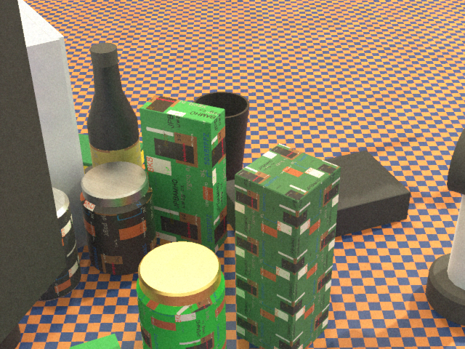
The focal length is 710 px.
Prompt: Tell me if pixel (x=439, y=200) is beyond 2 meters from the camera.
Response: no

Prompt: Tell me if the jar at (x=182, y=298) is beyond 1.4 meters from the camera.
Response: no

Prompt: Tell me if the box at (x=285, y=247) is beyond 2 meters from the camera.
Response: no

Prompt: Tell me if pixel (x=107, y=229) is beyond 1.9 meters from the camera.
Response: no

